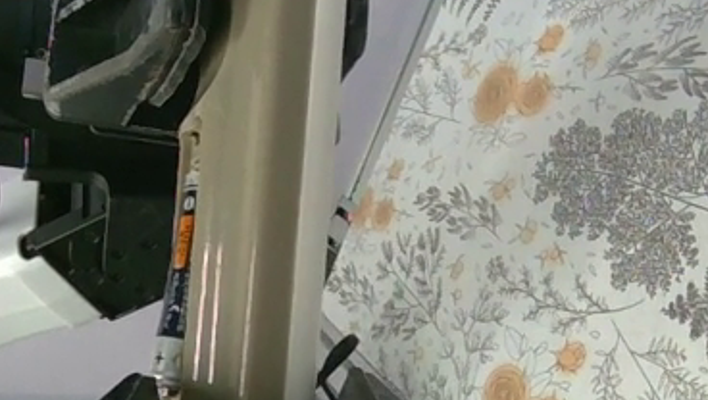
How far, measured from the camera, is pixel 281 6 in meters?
0.140

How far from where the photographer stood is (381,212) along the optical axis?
2.332 feet

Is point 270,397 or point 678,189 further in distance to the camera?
point 678,189

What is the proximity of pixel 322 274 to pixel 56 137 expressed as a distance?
0.684 feet

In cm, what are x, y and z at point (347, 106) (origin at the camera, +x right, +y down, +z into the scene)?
(-0.9, -9.0, 83.7)

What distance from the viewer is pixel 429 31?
733mm

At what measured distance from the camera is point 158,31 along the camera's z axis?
0.479 ft

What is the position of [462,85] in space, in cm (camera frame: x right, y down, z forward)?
(8.0, -8.5, 66.2)

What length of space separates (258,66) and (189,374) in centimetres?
5.4

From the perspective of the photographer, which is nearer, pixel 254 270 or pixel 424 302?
pixel 254 270

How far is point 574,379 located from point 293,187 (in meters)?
0.390

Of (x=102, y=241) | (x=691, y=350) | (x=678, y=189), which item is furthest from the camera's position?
(x=678, y=189)

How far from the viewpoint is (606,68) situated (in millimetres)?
539

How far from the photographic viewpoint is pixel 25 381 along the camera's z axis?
2.541ft

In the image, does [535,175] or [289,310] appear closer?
[289,310]

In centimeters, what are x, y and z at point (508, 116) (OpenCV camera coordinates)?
(10.5, -5.7, 60.6)

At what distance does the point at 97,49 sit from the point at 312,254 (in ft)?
0.333

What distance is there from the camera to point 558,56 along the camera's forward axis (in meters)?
0.581

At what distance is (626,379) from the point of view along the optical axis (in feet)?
1.504

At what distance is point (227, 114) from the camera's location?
145 millimetres

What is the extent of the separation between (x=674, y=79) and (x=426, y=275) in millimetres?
224

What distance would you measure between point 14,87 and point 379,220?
1.464ft

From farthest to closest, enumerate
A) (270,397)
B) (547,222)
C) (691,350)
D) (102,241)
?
(547,222)
(691,350)
(102,241)
(270,397)
